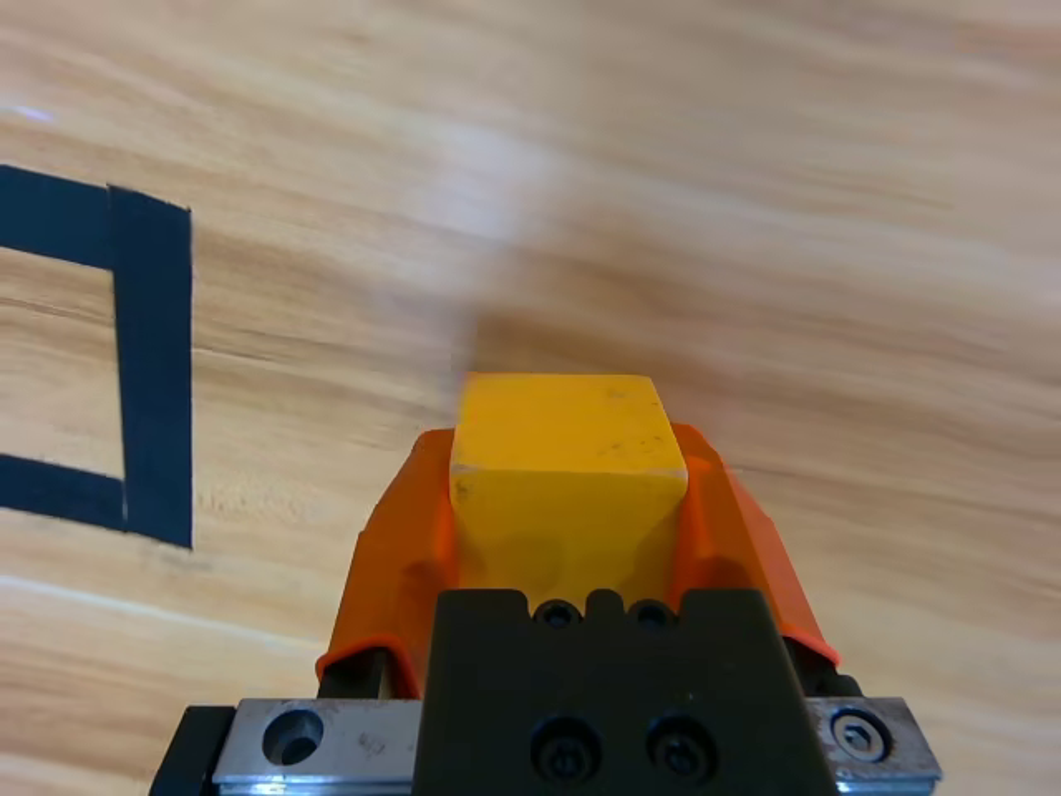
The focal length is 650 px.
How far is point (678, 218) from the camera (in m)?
0.145
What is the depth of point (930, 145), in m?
0.135
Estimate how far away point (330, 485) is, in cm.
18.2
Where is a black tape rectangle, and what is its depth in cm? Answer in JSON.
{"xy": [148, 365], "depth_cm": 16.9}
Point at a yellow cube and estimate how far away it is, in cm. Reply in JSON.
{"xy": [567, 456], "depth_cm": 11.6}
